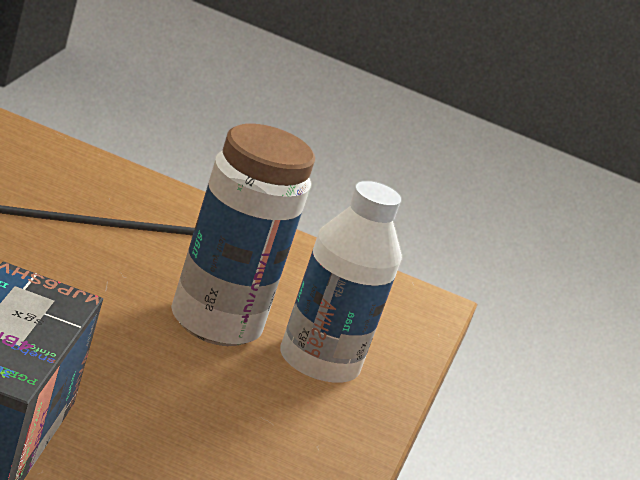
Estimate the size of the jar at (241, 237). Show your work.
Physical size ≈ 14.5 cm
Edge pixels: (208, 342), (277, 128)
Size in the image = √((277 − 208)² + (342 − 128)²) = 225 px
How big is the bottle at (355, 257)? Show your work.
Physical size ≈ 13.4 cm
Edge pixels: (313, 377), (381, 184)
Size in the image = √((381 − 313)² + (377 − 184)²) = 205 px
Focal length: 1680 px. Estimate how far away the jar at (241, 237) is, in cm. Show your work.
Distance = focal length × physical size ÷ size in the image = 1680 × 14.5 ÷ 225 = 108.3 cm
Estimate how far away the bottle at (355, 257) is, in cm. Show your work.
Distance = focal length × physical size ÷ size in the image = 1680 × 13.4 ÷ 205 = 109.8 cm
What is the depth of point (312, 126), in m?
3.185
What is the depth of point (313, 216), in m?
2.843
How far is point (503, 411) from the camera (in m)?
2.459
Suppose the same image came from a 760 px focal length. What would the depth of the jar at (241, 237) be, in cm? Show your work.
Distance = focal length × physical size ÷ size in the image = 760 × 14.5 ÷ 225 = 49.0 cm
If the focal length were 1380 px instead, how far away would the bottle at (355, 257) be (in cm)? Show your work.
Distance = focal length × physical size ÷ size in the image = 1380 × 13.4 ÷ 205 = 90.2 cm
